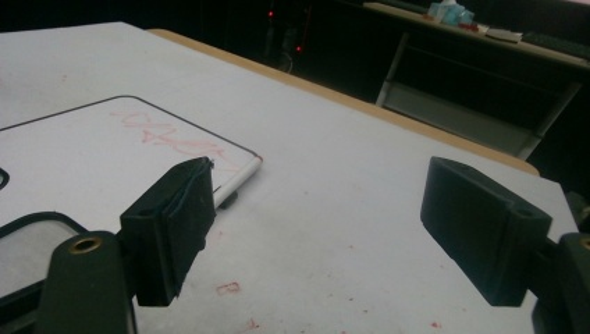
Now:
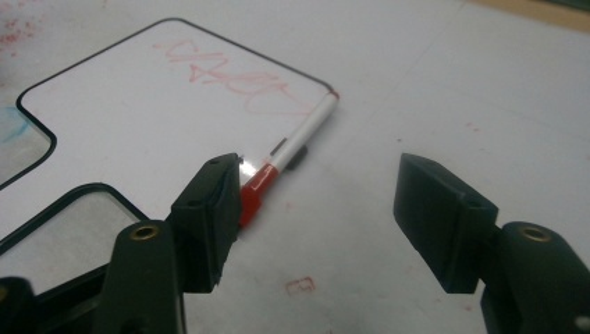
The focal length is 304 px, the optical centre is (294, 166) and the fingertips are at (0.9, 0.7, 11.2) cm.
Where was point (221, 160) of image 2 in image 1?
[187, 165]
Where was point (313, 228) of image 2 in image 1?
[240, 249]
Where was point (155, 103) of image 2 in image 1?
[110, 155]
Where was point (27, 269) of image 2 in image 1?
out of view
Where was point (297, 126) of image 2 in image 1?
[230, 178]
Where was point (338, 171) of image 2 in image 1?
[261, 211]
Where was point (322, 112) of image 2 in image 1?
[250, 168]
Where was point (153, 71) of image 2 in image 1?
[109, 132]
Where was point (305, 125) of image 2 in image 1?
[236, 177]
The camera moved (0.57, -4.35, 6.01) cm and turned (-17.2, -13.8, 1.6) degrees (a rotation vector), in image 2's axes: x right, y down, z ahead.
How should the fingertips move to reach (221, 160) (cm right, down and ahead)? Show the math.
Match in image 1: (187, 165)
Lens distortion: small
With the camera's turn undone = (187, 165) rotated by (17.2, 13.8, -1.6) degrees = (261, 75)
Disparity in y = 75 - 160 = -85 px
Pixels from centre = 75 - 166 = -91 px
Depth = (focal length · move down - pixels from centre · move ahead) / disparity = (304 · (-4.35) - (-91) · 6.01) / (-85) = (-1322.4 - (-546.91)) / (-85) = -775.49 / (-85) = 9.1 cm
Right of the camera = (x - centre x) · depth / focal length = (221 - 294) · 9.1 / 304 = -2.2 cm
Down from the camera = (y - centre y) · depth / focal length = (160 - 166) · 9.1 / 304 = -0.2 cm
From the fingertips = (right, down, depth) - fingertips = (-2.2, -0.2, 9.1) - (0.9, 0.7, 11.2) = (-3.1, -0.9, -2.1) cm
If I closed now, would that point be between the fingertips? maybe
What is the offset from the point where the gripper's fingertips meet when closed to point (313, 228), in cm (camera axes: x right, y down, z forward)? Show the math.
Match in image 1: (240, 249)
Lens distortion: small
With the camera's turn undone = (240, 249) rotated by (17.2, 13.8, -1.6) degrees = (316, 155)
Disparity in y = 155 - 228 = -73 px
Pixels from centre = 155 - 166 = -11 px
Depth = (focal length · move down - pixels from centre · move ahead) / disparity = (304 · (-4.35) - (-11) · 6.01) / (-73) = (-1322.4 - (-66.11)) / (-73) = -1256.29 / (-73) = 17.2 cm
Right of the camera = (x - centre x) · depth / focal length = (313 - 294) · 17.2 / 304 = 1.1 cm
Down from the camera = (y - centre y) · depth / focal length = (228 - 166) · 17.2 / 304 = 3.5 cm
From the fingertips = (right, down, depth) - fingertips = (1.1, 3.5, 17.2) - (0.9, 0.7, 11.2) = (0.2, 2.8, 6.0) cm
If I closed now, would that point be between the fingertips? no
